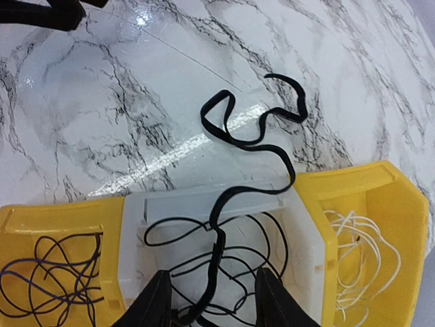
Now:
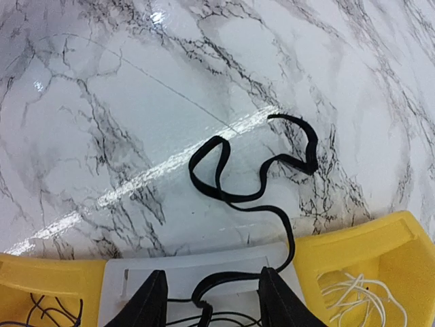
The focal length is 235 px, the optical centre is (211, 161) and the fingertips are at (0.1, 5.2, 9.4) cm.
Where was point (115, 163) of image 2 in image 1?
[134, 113]
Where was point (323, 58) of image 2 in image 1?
[307, 38]
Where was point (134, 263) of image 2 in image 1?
[153, 195]
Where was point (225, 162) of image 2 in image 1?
[231, 110]
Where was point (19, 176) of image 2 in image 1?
[34, 131]
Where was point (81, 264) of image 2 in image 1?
[99, 200]
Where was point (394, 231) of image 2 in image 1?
[377, 173]
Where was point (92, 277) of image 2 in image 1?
[111, 211]
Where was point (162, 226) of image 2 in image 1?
[175, 169]
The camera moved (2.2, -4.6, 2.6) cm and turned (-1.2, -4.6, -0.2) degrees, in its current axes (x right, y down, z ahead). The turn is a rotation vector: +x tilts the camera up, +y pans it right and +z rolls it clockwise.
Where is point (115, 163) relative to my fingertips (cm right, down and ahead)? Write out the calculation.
Same point in image 1: (134, 113)
Lens distortion: small
Without the rotation = (134, 113) rotated by (1.2, 4.6, 0.2) degrees = (154, 109)
Disparity in y = 109 - 163 = -54 px
Pixels from centre = 109 - 161 = -52 px
Depth = (focal length * move down - pixels from centre * move ahead) / disparity = (235 * (-4.6) - (-52) * 2.6) / (-54) = (-1081 - (-135.2)) / (-54) = -945.8 / (-54) = 17.5 cm
Right of the camera: about -7.6 cm
Down from the camera: about 0.2 cm
Offset = (right, down, depth) - fingertips = (-7.6, 0.2, 17.5) - (0.1, 5.2, 9.4) = (-7.7, -5.0, 8.1) cm
Would closing now pinch that exact spot? no
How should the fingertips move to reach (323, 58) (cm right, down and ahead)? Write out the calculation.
Same point in image 1: (307, 38)
Lens distortion: too large to triangulate
Depth by eye: about 17.5 cm
Right of the camera: about 9.8 cm
Down from the camera: about -8.9 cm
Offset = (right, down, depth) - fingertips = (9.8, -8.9, 17.5) - (0.1, 5.2, 9.4) = (9.7, -14.1, 8.1) cm
Would closing now pinch that exact spot? no
